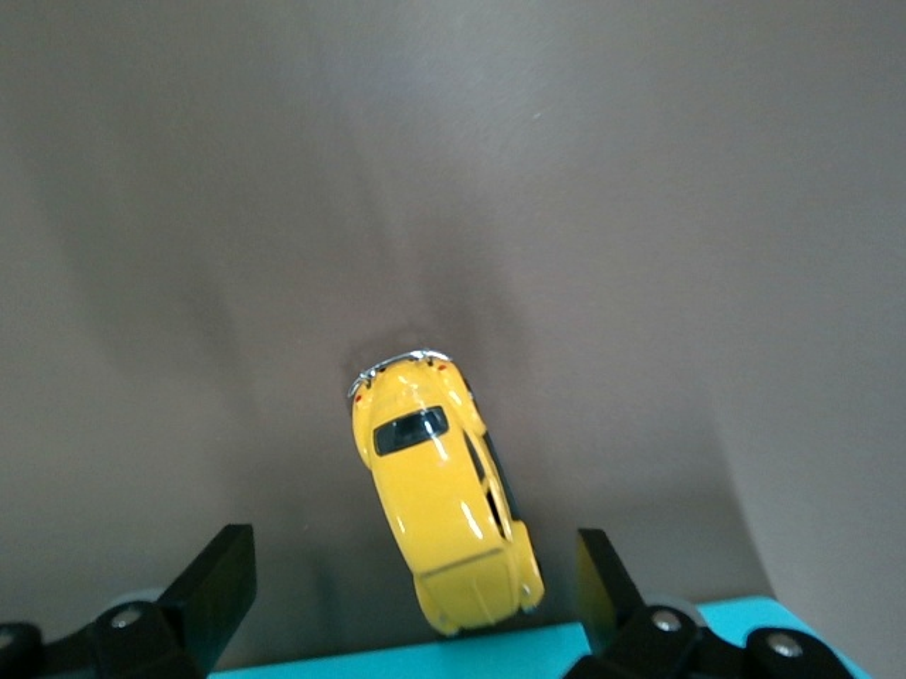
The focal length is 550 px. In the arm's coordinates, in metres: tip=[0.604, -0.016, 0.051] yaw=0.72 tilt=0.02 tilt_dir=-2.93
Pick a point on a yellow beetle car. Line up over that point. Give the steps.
Yellow beetle car: at (442, 494)
Where the gripper would land: (426, 505)
Error right in the picture: about 0.006 m
Error up in the picture: about 0.004 m
Picture right, in the arm's axes = (cos(yaw), sin(yaw)) = (cos(0.72), sin(0.72)) = (0.752, 0.659)
Picture up, in the arm's axes = (-sin(yaw), cos(yaw)) = (-0.659, 0.752)
Move = error right * picture right + error up * picture up = 0.006 * (0.752, 0.659) + 0.004 * (-0.659, 0.752) = (0.002, 0.007) m
Goal = tip + move = (0.604, -0.016) + (0.002, 0.007) = (0.606, -0.009) m
Distance to move = sqrt(0.002^2 + 0.007^2) = 0.007 m
Already lined up (within 0.02 m)? 0.007 < 0.02, so yes
